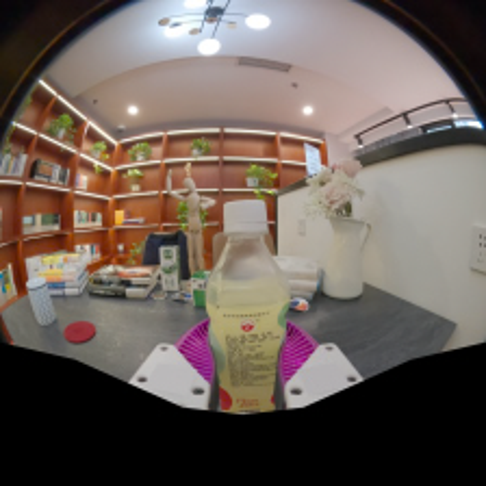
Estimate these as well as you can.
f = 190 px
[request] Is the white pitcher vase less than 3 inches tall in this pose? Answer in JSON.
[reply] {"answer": false}
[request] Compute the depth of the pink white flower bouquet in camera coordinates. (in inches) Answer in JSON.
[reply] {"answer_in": 15.8}
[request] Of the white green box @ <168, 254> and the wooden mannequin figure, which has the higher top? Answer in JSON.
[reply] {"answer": "wooden mannequin figure"}
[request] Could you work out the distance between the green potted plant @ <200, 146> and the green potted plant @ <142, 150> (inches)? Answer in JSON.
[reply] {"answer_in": 32.6}
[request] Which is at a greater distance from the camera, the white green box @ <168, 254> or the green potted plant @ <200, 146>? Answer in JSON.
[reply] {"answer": "green potted plant"}
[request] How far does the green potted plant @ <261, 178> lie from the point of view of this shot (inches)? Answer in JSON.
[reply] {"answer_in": 93.9}
